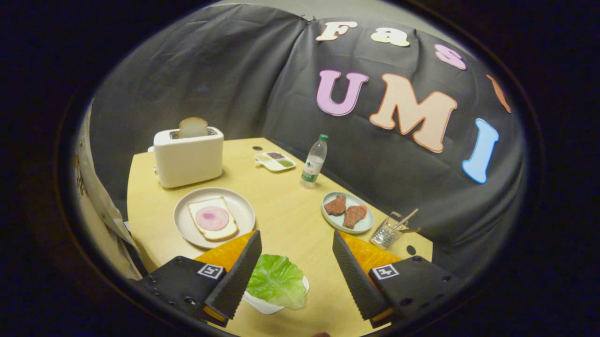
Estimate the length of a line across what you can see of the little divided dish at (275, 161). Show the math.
Real size ≈ 18.3 cm
Edge pixels: (255, 161), (293, 161)
Size in pixels = 293 - 255 = 38 px
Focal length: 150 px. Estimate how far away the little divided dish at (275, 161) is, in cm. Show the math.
Distance from the camera = focal length × real size / size in pixels = 150 × 18.3 / 38 = 72.2 cm
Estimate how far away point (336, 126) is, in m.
0.72
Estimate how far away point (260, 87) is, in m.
0.83
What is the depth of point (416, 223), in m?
0.56
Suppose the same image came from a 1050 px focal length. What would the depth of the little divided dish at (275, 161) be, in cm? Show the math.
Distance from the camera = focal length × real size / size in pixels = 1050 × 18.3 / 38 = 505.7 cm
